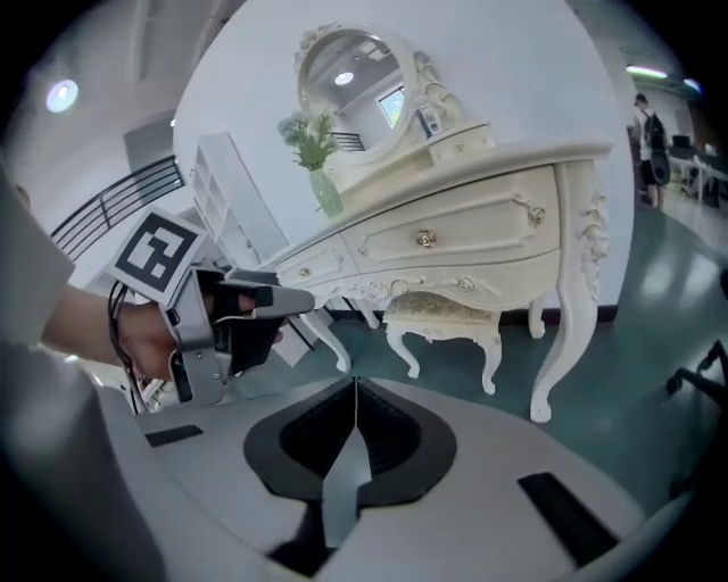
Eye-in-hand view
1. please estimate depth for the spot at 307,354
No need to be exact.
1.31m.
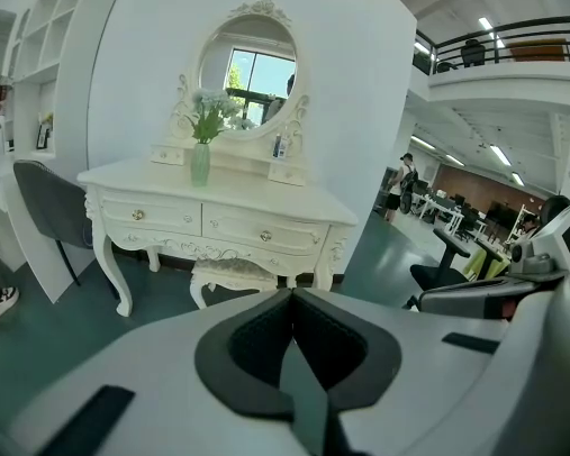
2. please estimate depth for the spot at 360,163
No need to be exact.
0.88m.
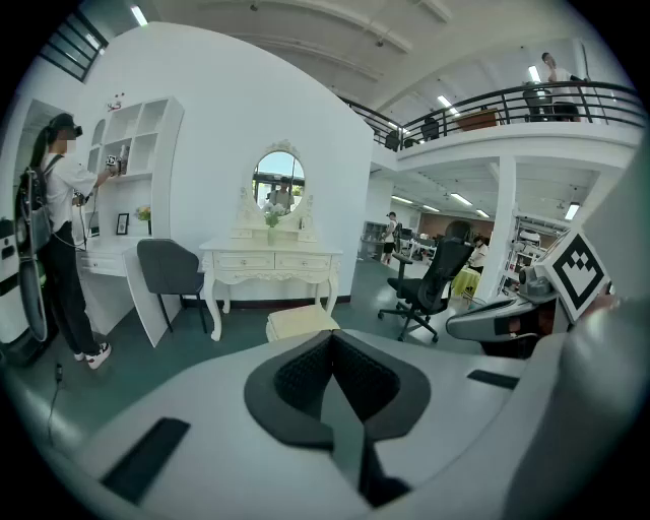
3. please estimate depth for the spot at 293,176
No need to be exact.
1.26m.
